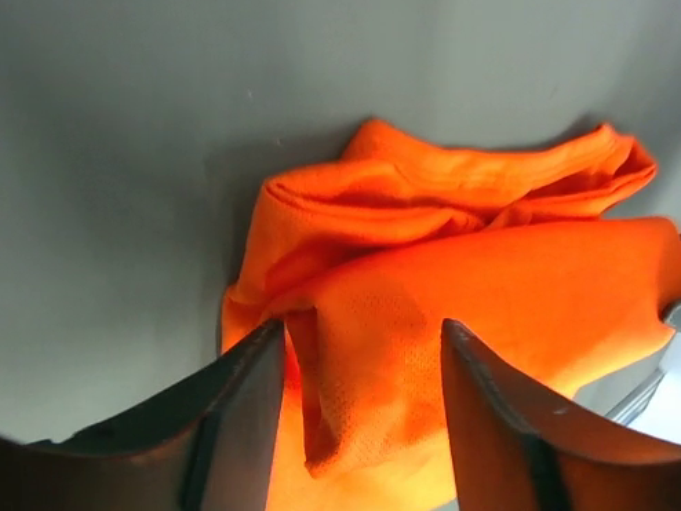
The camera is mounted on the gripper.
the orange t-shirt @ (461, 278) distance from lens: 17.0cm
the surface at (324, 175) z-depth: 14.6cm
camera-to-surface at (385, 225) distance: 16.3cm
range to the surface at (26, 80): 10.1cm
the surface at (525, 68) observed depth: 19.4cm
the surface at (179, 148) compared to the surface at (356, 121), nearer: The surface at (179, 148)
